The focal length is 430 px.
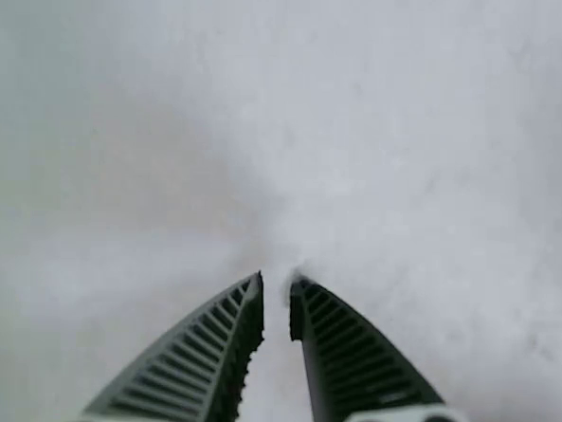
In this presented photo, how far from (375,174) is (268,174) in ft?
0.12

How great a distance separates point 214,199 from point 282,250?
2.9cm

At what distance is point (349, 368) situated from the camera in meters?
0.09

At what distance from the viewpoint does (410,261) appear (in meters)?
0.15

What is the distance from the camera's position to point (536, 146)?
0.477 ft

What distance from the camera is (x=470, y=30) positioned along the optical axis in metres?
0.14

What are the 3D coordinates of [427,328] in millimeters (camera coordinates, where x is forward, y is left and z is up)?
(153, -53, -42)

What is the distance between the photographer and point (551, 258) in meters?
0.15

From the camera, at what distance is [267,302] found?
151mm

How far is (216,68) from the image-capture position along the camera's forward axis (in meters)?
0.14

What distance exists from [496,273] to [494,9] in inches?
3.51

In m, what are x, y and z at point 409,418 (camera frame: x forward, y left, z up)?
(0.075, -0.023, -0.036)

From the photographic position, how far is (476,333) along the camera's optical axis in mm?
154

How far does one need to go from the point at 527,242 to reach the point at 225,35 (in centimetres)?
12.5

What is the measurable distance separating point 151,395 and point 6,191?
0.323ft

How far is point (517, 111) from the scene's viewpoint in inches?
5.66

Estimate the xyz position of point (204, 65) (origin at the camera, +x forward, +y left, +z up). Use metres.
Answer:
(0.140, 0.025, 0.047)
